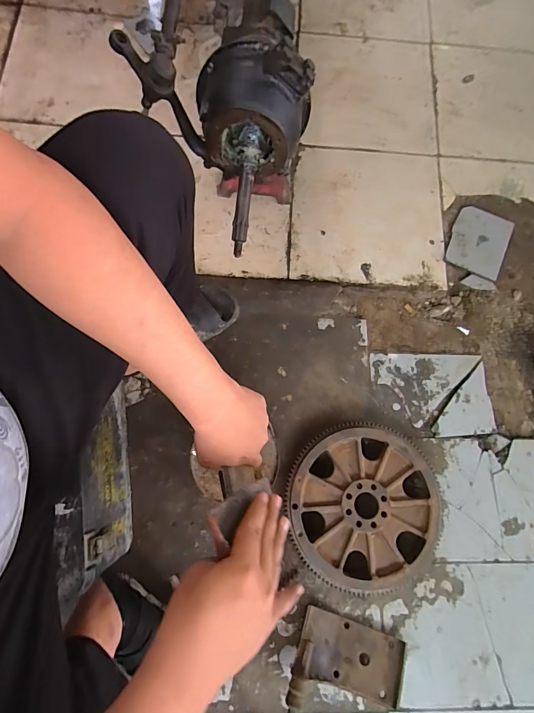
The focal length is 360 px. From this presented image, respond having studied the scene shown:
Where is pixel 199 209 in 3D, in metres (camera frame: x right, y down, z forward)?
(-0.167, -0.365, 0.892)

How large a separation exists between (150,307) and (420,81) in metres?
1.05

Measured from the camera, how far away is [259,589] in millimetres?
303

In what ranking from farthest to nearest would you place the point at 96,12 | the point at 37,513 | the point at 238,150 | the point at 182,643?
the point at 96,12
the point at 238,150
the point at 37,513
the point at 182,643

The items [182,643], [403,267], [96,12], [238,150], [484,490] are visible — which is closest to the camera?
[182,643]

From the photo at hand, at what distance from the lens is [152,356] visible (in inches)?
13.03

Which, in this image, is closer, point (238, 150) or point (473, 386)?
point (238, 150)

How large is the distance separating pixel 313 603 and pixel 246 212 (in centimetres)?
74.6

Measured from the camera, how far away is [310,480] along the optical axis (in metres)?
0.72

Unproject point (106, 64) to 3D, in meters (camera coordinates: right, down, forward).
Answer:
(-0.421, -0.765, 0.943)

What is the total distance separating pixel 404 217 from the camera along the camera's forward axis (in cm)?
87.1

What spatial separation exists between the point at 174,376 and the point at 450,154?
37.37 inches

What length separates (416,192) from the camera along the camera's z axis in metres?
0.89

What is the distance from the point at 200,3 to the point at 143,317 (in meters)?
1.07

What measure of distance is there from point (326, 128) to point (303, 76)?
45.0 centimetres

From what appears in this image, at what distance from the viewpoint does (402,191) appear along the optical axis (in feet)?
2.92

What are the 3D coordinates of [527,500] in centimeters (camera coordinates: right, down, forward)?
(53.9, 29.7, 74.1)

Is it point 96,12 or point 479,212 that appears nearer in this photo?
point 479,212

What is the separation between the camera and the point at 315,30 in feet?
3.22

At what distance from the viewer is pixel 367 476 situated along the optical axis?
28.24 inches

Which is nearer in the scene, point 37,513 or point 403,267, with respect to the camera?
point 37,513

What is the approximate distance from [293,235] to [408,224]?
0.913 feet

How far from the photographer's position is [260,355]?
80.9 centimetres
